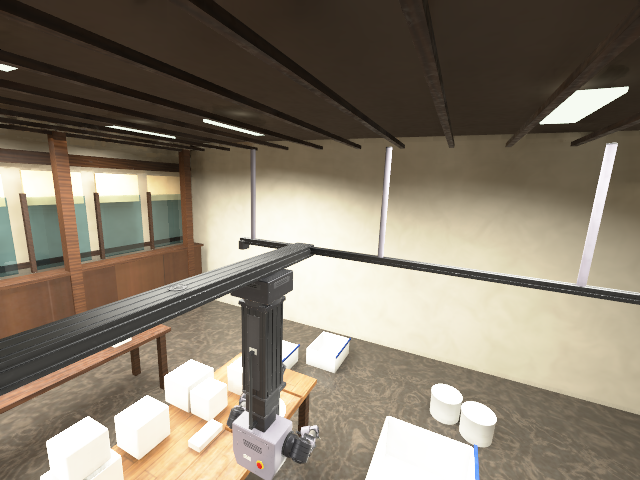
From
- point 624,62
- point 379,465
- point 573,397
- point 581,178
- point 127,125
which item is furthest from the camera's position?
point 573,397

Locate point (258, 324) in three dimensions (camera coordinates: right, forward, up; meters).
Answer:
(-0.298, 1.418, -0.409)

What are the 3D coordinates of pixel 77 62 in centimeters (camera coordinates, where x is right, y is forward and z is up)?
(-168.3, 203.4, 123.2)

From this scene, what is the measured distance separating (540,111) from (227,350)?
5072mm

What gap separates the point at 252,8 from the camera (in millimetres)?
1313

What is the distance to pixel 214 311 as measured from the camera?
640.7cm

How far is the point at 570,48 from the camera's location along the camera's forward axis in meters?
1.563

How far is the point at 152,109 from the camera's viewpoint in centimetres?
337.3

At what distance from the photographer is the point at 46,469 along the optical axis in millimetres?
2860

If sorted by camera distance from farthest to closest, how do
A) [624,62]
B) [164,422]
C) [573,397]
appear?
1. [573,397]
2. [164,422]
3. [624,62]

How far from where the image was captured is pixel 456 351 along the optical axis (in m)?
4.765

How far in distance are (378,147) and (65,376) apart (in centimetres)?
490.2

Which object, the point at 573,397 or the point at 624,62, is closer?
the point at 624,62

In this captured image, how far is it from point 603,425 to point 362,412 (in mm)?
3017

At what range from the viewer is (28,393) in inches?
105.72

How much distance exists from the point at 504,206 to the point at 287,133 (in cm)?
341.1

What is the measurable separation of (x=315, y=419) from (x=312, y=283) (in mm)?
2547

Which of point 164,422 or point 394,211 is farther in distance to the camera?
point 394,211

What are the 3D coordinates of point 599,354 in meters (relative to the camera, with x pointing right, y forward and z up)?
(3.775, 3.959, -1.546)

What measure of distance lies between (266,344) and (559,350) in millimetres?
4675

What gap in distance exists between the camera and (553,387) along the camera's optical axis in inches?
167.40

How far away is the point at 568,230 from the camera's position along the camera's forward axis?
3896mm

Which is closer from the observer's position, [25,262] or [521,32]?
[521,32]
